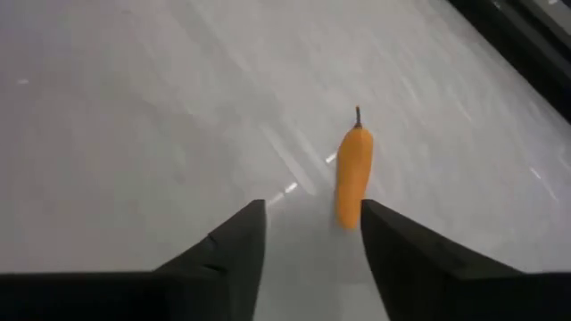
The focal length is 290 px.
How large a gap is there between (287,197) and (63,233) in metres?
0.134

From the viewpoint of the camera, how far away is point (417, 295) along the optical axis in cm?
6.8

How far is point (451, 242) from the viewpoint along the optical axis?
0.237 feet

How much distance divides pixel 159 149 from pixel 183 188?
0.029 meters

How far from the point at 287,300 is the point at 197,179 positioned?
0.085 metres

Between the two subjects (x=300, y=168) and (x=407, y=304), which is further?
(x=300, y=168)

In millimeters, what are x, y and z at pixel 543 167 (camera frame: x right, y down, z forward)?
(148, 3, 165)

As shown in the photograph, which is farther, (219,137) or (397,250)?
(219,137)

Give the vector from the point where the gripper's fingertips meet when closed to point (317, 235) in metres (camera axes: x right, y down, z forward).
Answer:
(0.007, 0.023, 0.054)

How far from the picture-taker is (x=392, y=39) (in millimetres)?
185

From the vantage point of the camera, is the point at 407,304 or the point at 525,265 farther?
the point at 525,265

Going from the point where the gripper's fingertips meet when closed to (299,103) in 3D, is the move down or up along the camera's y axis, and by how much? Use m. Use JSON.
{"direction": "up", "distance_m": 0.054}

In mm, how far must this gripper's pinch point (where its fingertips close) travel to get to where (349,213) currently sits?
58

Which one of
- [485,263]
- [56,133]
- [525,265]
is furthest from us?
[56,133]

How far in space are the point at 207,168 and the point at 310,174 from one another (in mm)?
62

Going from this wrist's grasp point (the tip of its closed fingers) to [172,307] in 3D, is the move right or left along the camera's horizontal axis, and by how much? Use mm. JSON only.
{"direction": "left", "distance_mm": 26}

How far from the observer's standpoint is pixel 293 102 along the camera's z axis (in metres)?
0.179

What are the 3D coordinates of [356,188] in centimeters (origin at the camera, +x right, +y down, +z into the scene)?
(3.9, 1.5, 16.1)

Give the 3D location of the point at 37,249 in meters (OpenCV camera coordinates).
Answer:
(-0.145, 0.051, 0.168)

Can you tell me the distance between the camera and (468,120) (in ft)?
0.565

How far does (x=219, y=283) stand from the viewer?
5.8 centimetres

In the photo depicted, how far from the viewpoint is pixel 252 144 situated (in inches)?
6.88

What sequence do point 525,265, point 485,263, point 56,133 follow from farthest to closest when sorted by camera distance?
point 56,133, point 525,265, point 485,263

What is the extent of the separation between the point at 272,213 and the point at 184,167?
0.060 m

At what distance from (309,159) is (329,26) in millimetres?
90

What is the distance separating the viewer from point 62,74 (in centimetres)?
18.9

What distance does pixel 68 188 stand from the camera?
0.174m
